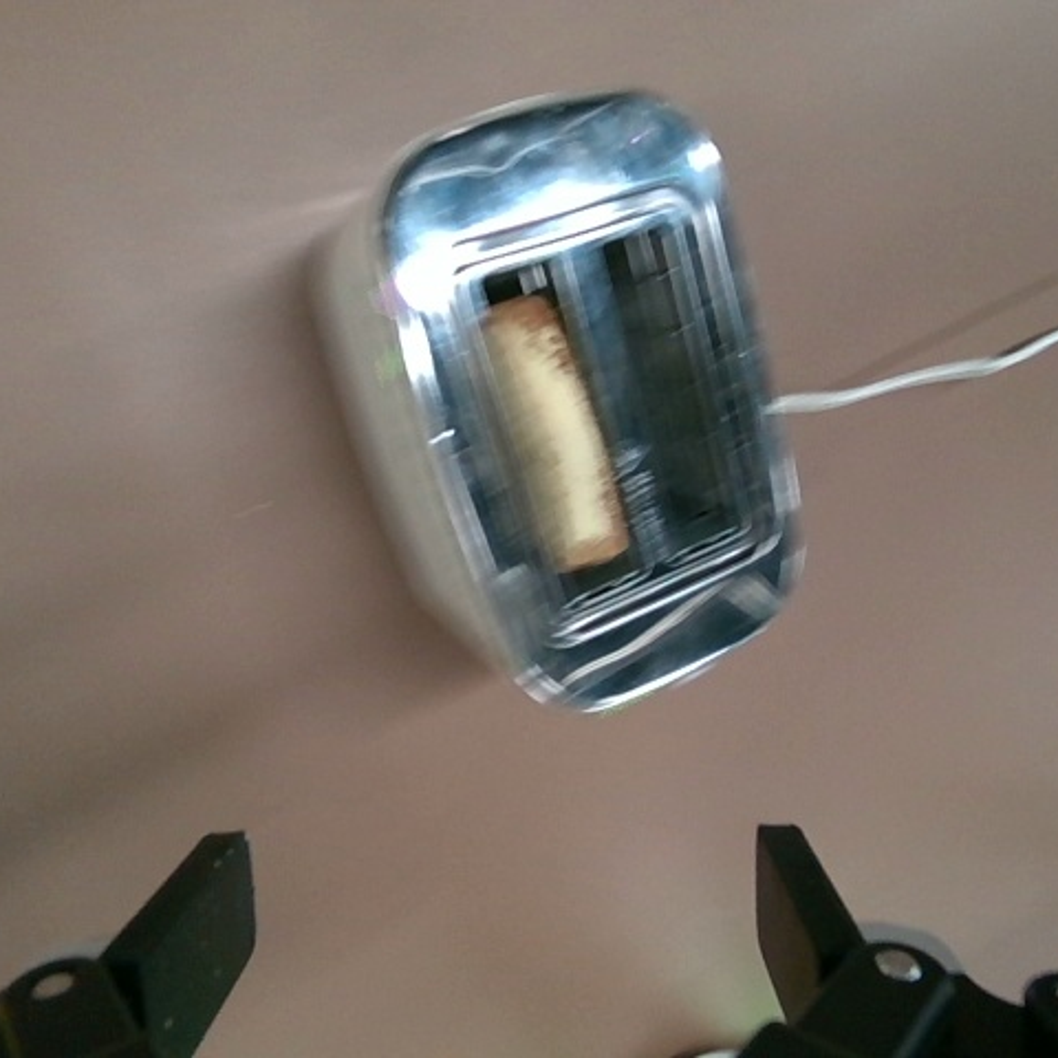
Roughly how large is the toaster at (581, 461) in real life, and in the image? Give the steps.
Physical size ≈ 24.8 cm
Edge pixels: (484, 112), (646, 692)
Apparent size = √((646 − 484)² + (692 − 112)²) = 602 px
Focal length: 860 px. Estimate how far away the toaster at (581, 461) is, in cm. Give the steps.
Distance = focal length × physical size / apparent size = 860 × 24.8 / 602 = 35.4 cm
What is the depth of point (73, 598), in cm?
44.5
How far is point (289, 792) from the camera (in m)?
0.506
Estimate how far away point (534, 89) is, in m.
0.497
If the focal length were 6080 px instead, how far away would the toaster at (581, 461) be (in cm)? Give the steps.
Distance = focal length × physical size / apparent size = 6080 × 24.8 / 602 = 250.5 cm
